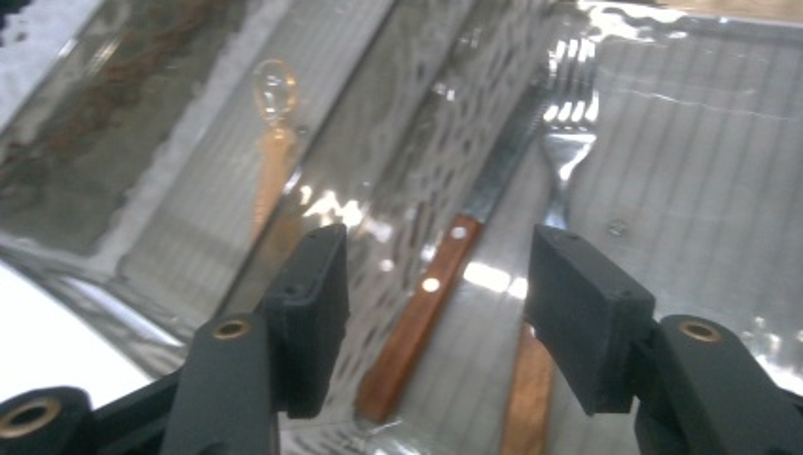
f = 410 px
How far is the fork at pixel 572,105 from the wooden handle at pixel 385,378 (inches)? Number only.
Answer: 6.4
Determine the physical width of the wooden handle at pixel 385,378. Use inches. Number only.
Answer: 0.6
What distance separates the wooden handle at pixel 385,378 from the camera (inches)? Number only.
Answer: 6.9
